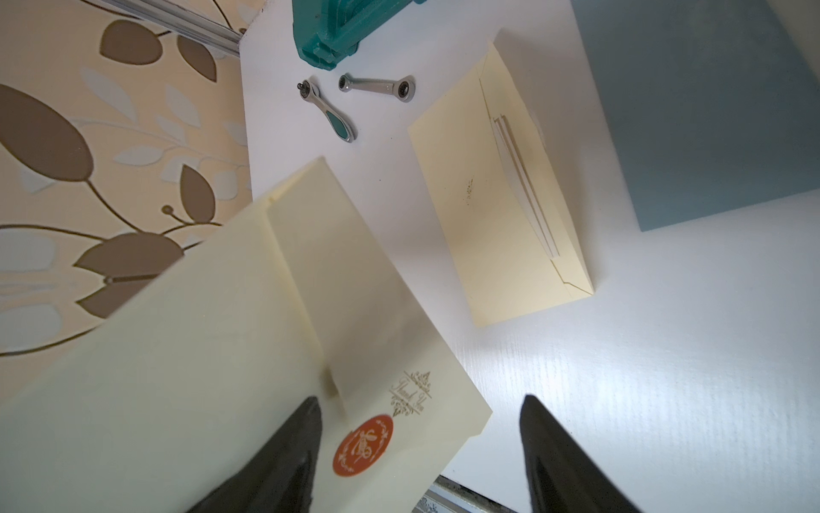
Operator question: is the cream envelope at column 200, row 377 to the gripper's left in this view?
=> yep
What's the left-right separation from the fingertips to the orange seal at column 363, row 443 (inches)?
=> The off-center distance of the orange seal at column 363, row 443 from the gripper centerline is 0.8 in left.
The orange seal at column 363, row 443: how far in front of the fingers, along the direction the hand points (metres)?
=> In the gripper's forward direction, the gap from the tips to the orange seal at column 363, row 443 measures 0.006 m.
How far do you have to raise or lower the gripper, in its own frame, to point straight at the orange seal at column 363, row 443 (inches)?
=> The gripper's vertical error to the orange seal at column 363, row 443, expressed in its own frame, is 1.0 in down.
